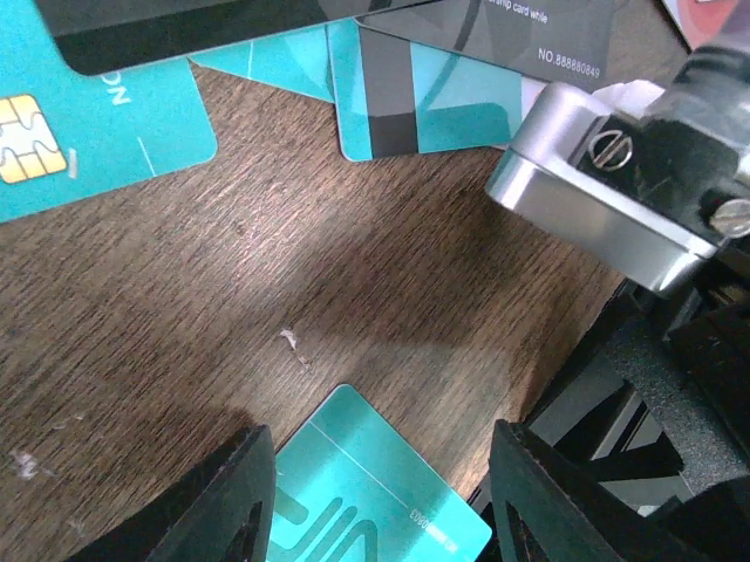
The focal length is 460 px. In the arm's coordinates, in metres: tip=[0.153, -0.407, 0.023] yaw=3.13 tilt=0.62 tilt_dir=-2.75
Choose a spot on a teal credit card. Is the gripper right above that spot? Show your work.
Teal credit card: at (360, 498)
Going straight down, the gripper lands at: (344, 420)
Error right in the image ≈ 0.004 m
Error up in the image ≈ -0.023 m
Image right, in the arm's axes = (cos(yaw), sin(yaw)) = (cos(3.13), sin(3.13)) = (-1.000, 0.012)
Image up, in the arm's axes = (-sin(yaw), cos(yaw)) = (-0.012, -1.000)
Move = error right × image right + error up × image up = 0.004 × (-1.000, 0.012) + (-0.023) × (-0.012, -1.000) = (-0.004, 0.023) m
Goal = tip + move = (0.153, -0.407) + (-0.004, 0.023) = (0.149, -0.384) m
Distance to move = √((-0.004)² + 0.023²) = 0.023 m
Lined up (within 0.02 m)? 0.023 ≥ 0.02, so no
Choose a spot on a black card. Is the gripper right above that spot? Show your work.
Black card: at (100, 35)
Going straight down, the gripper lands at: (344, 420)
Error right in the image ≈ -0.041 m
Error up in the image ≈ 0.077 m
Image right, in the arm's axes = (cos(yaw), sin(yaw)) = (cos(3.13), sin(3.13)) = (-1.000, 0.012)
Image up, in the arm's axes = (-sin(yaw), cos(yaw)) = (-0.012, -1.000)
Move = error right × image right + error up × image up = -0.041 × (-1.000, 0.012) + 0.077 × (-0.012, -1.000) = (0.040, -0.077) m
Goal = tip + move = (0.153, -0.407) + (0.040, -0.077) = (0.193, -0.484) m
Distance to move = √(0.040² + (-0.077)²) = 0.087 m
Lined up (within 0.02 m)? 0.087 ≥ 0.02, so no
